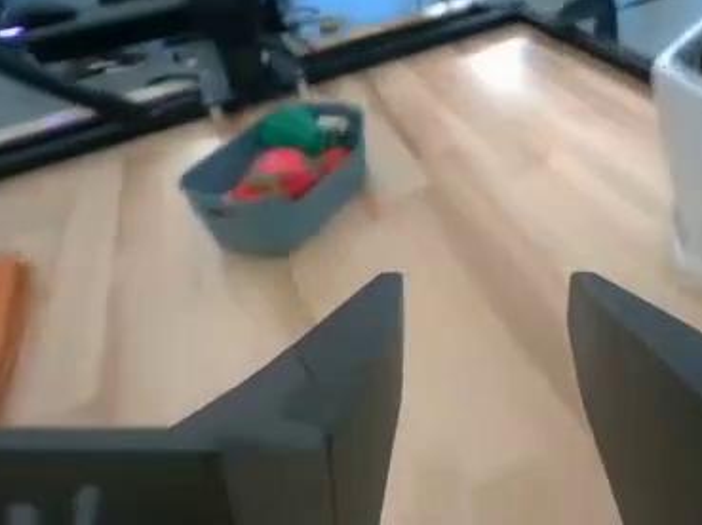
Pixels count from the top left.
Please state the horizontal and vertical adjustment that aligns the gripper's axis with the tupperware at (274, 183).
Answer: Left by 14.0 cm / down by 11.4 cm.
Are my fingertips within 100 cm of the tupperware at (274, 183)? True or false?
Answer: True.
